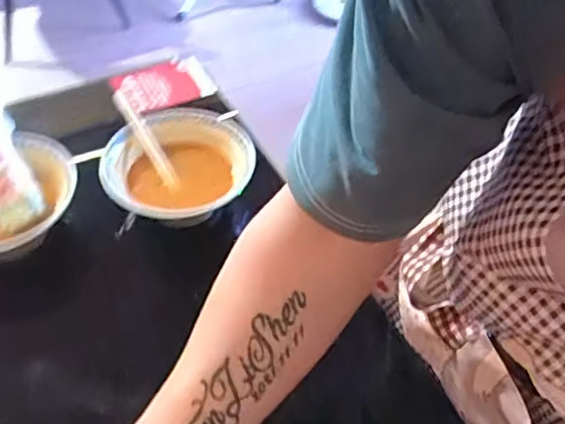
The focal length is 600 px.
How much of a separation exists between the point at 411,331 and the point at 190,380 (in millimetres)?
256

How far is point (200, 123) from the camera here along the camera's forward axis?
0.795m

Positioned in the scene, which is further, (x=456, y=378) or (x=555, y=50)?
(x=456, y=378)

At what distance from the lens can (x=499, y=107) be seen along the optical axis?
299mm

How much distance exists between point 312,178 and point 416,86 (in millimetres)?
99

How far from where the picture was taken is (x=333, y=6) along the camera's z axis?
270.3 centimetres

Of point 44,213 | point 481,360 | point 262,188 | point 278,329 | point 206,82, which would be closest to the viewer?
point 278,329

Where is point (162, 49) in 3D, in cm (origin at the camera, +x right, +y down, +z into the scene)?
(-46.6, -63.1, 231.3)

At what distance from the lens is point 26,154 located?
74.7 cm

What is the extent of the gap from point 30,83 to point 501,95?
2.443 m

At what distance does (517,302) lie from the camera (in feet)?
1.272

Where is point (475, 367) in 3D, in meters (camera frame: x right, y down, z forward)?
(0.161, 0.130, 0.500)

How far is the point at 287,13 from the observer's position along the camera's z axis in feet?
8.373

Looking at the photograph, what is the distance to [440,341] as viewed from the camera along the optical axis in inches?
20.87

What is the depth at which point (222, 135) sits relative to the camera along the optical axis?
31.51 inches

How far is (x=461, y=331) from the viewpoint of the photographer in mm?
506

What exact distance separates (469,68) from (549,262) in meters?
0.098

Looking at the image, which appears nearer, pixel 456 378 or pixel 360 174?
pixel 360 174

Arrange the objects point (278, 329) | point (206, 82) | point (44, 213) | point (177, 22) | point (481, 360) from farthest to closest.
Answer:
point (177, 22) → point (206, 82) → point (44, 213) → point (481, 360) → point (278, 329)

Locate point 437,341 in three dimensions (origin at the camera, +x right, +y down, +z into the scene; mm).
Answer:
(138, 115, 533)

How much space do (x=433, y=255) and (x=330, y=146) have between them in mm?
227

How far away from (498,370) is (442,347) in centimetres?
5.6

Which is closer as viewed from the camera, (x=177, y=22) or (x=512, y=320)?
(x=512, y=320)
